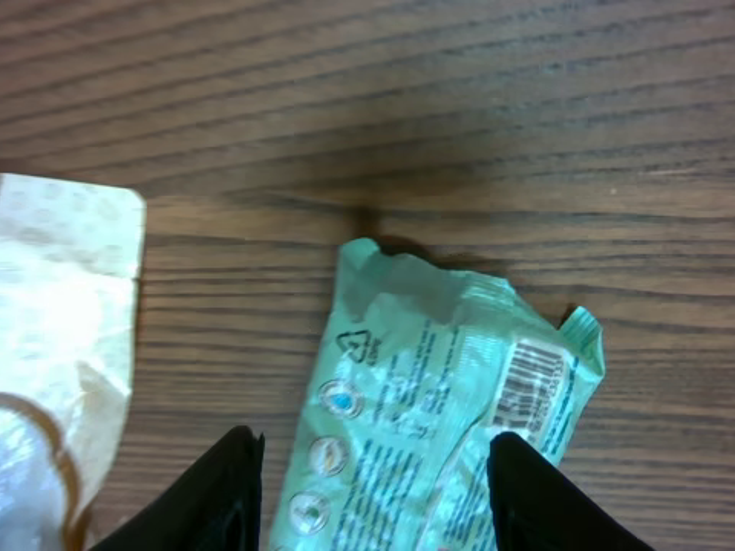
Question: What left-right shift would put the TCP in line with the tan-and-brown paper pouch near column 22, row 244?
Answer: 11 centimetres to the left

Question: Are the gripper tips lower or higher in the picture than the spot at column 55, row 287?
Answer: lower

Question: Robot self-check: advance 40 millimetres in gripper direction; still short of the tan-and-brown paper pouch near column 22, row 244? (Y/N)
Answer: Y

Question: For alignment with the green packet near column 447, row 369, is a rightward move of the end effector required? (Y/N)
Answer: Y

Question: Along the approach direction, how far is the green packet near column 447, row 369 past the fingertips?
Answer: 3 centimetres

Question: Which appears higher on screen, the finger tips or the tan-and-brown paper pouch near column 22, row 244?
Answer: the tan-and-brown paper pouch near column 22, row 244

